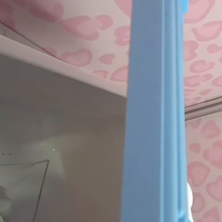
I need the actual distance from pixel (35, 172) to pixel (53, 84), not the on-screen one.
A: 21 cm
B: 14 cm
A

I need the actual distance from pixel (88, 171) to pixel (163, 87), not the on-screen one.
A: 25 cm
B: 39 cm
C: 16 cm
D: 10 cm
B

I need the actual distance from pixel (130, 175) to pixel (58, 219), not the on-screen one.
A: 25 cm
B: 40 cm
B

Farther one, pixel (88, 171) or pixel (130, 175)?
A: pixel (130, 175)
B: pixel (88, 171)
B

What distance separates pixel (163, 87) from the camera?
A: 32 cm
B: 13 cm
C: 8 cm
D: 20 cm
C

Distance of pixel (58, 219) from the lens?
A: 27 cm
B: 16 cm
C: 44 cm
C

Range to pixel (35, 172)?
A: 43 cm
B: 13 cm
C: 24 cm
A

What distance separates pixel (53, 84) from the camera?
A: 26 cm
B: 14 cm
A

